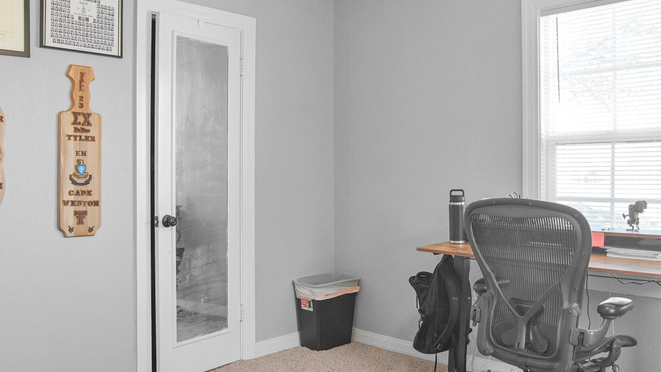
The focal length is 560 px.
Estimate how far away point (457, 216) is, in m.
2.889
